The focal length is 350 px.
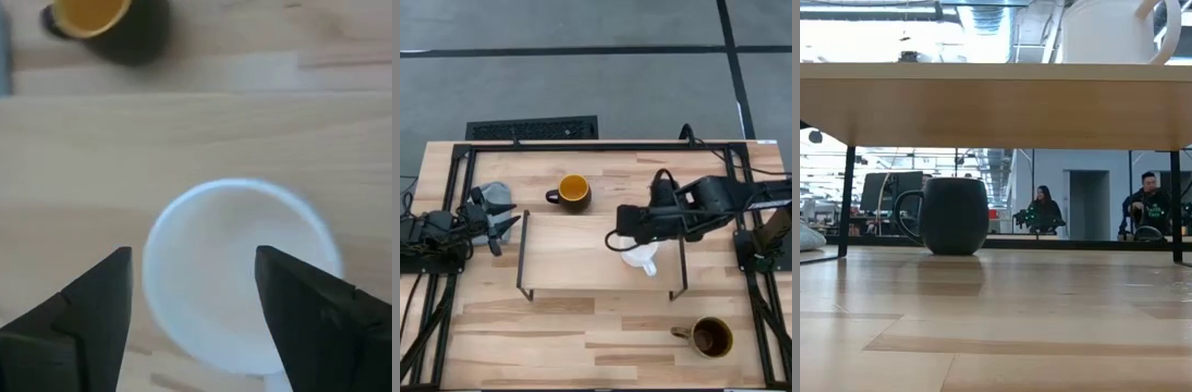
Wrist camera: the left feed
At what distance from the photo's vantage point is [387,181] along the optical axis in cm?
22.2

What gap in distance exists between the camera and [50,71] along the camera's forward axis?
46.6 cm

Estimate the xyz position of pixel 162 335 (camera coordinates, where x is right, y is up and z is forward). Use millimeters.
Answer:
(-27, -110, 275)

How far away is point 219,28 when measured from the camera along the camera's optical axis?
0.396 m

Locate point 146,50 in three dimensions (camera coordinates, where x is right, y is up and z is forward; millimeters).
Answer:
(-53, 155, 372)

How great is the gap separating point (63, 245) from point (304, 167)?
0.207 meters

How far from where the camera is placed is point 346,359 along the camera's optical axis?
0.212 feet

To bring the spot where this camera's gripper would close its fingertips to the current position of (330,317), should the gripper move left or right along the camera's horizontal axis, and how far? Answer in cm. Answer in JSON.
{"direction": "right", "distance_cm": 2.6}

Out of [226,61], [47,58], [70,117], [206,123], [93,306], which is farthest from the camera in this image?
[47,58]

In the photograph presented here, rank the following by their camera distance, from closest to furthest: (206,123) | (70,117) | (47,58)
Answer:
(206,123) → (70,117) → (47,58)

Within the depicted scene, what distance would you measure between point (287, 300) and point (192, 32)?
0.383 meters

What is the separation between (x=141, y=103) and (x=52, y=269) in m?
0.167

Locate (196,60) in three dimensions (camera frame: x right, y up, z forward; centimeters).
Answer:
(0.0, 15.5, 40.6)

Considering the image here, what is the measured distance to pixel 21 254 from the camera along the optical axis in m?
0.314

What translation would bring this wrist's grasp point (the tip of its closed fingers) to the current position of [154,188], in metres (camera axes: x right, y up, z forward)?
(-0.032, 0.025, 0.161)

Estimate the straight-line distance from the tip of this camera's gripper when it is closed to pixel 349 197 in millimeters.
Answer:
153

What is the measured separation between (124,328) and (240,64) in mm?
356

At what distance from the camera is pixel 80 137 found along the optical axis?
290 mm

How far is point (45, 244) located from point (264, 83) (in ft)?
0.905

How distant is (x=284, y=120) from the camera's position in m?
0.238

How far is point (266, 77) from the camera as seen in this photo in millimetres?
384

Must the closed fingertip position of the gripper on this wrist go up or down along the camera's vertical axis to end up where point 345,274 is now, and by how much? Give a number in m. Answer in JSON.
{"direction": "down", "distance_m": 0.031}

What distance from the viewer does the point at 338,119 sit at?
0.228 metres

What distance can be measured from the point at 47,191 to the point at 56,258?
61 millimetres

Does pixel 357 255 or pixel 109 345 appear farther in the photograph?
pixel 357 255

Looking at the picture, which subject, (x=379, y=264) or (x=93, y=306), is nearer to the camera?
(x=93, y=306)
